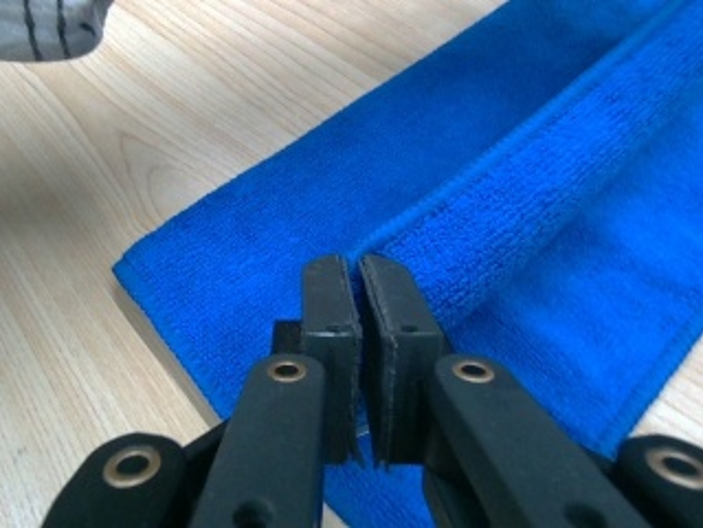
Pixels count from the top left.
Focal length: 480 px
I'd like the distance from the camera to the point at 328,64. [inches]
~9.4 in
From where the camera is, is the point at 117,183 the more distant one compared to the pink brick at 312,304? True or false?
no pink brick visible
